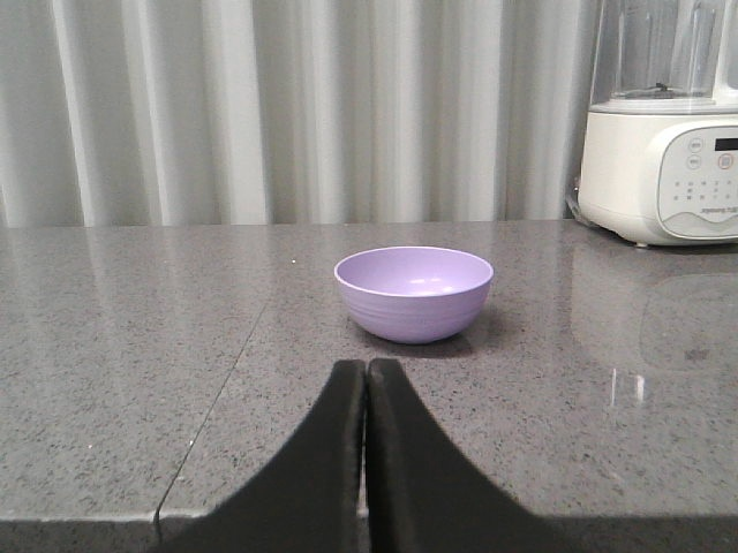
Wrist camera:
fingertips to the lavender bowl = 423 mm
